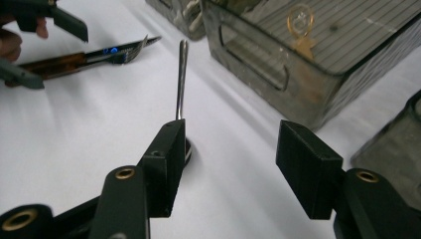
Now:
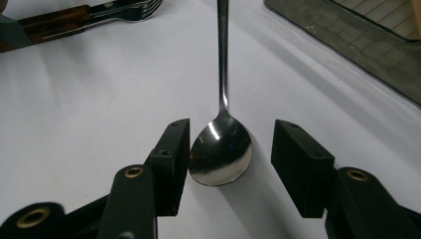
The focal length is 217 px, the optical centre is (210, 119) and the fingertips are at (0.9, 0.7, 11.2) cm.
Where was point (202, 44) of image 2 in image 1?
[166, 84]
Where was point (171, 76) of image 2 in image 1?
[144, 107]
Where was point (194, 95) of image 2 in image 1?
[159, 120]
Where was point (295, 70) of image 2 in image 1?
[227, 103]
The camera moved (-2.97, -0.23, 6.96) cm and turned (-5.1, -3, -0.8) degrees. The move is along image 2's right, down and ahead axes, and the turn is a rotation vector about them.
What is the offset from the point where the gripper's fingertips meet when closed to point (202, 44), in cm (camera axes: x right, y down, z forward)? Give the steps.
Same point in image 1: (166, 84)
Lens distortion: small
Without the rotation = (166, 84) rotated by (5.1, 3, 0.8) degrees = (178, 64)
Parallax in x = 178 - 202 = -24 px
Pixels from centre = 178 - 210 = -32 px
Depth = (focal length * move right - pixels from centre * move ahead) / parallax = (217 * (-2.97) - (-32) * 6.96) / (-24) = (-644.49 - (-222.72)) / (-24) = -421.77 / (-24) = 17.6 cm
Right of the camera = (x - centre x) * depth / focal length = (202 - 210) * 17.6 / 217 = -0.6 cm
Down from the camera = (y - centre y) * depth / focal length = (44 - 119) * 17.6 / 217 = -6.1 cm
From the fingertips = (right, down, depth) - fingertips = (-0.6, -6.1, 17.6) - (0.9, 0.7, 11.2) = (-1.5, -6.8, 6.4) cm
Would the fingertips close on that exact spot? no
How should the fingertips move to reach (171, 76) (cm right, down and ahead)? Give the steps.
Same point in image 1: (144, 107)
Lens distortion: small
Without the rotation = (144, 107) rotated by (5.1, 3, 0.8) degrees = (156, 87)
Parallax in x = 156 - 171 = -15 px
Pixels from centre = 156 - 210 = -54 px
Depth = (focal length * move right - pixels from centre * move ahead) / parallax = (217 * (-2.97) - (-54) * 6.96) / (-15) = (-644.49 - (-375.84)) / (-15) = -268.65 / (-15) = 17.9 cm
Right of the camera = (x - centre x) * depth / focal length = (171 - 210) * 17.9 / 217 = -3.2 cm
Down from the camera = (y - centre y) * depth / focal length = (76 - 119) * 17.9 / 217 = -3.5 cm
From the fingertips = (right, down, depth) - fingertips = (-3.2, -3.5, 17.9) - (0.9, 0.7, 11.2) = (-4.1, -4.2, 6.7) cm
Would the fingertips close on that exact spot? no
